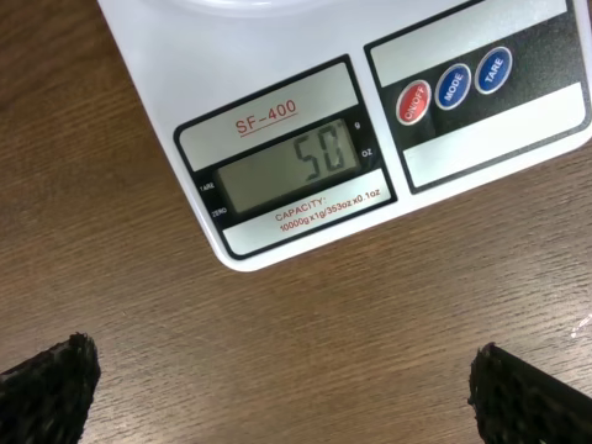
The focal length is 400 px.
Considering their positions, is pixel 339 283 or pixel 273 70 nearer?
pixel 273 70

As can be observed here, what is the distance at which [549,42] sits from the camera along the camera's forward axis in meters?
0.138

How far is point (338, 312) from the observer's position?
0.583 ft

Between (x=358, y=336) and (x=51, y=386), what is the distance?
12.9 centimetres

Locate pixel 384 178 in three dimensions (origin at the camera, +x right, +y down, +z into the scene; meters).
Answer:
(0.033, -0.016, 0.150)

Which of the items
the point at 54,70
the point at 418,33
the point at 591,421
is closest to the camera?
the point at 591,421

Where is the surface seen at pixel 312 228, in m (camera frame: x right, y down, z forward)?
(0.006, 0.003, 0.156)

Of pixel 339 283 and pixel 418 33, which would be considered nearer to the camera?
pixel 418 33

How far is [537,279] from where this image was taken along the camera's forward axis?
17.2cm

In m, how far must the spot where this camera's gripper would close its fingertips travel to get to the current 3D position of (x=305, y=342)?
0.088

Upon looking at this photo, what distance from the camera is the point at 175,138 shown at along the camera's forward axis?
146mm

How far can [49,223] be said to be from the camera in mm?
176

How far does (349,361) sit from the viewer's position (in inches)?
7.15

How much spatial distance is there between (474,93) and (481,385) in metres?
0.099

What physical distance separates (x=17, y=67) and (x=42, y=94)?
15 millimetres

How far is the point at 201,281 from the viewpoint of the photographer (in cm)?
17.8

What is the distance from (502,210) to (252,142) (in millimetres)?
107

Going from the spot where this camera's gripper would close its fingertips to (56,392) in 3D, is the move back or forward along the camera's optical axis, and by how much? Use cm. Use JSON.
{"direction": "back", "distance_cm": 1.7}

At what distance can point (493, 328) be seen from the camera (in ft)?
0.579

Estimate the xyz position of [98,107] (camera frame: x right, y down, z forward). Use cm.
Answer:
(-8.3, -4.8, 16.7)

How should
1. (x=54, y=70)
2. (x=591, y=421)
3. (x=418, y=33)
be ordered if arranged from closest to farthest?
1. (x=591, y=421)
2. (x=418, y=33)
3. (x=54, y=70)

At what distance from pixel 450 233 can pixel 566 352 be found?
3.00 inches

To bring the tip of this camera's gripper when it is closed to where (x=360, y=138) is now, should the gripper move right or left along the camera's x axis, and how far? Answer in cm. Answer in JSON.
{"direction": "right", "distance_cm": 2.6}

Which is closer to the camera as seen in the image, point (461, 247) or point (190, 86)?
point (190, 86)

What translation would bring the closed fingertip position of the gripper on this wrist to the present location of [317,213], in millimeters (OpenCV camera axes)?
(10, -37, 59)

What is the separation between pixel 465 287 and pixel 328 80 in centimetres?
10.5

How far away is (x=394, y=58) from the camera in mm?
139
